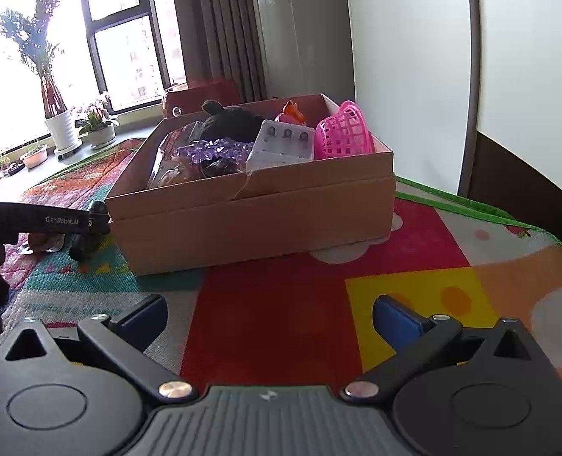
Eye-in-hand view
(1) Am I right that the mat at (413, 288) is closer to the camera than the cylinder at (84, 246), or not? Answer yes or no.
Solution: yes
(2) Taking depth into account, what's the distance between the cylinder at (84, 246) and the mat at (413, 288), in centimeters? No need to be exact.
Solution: They're about 27 centimeters apart.
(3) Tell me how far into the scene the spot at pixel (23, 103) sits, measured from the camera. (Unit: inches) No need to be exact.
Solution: The depth is 95 inches.
